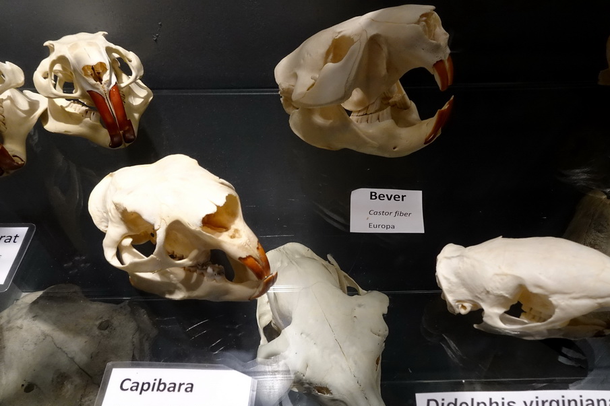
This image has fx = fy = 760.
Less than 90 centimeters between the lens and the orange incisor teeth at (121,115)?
yes
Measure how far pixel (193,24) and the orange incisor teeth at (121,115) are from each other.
approximately 8.5 centimeters
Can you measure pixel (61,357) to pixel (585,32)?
approximately 38.0 centimeters
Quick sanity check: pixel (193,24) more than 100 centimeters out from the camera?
no
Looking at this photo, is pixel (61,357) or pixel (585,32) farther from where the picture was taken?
pixel (585,32)
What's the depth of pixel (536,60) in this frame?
approximately 51.9 centimeters
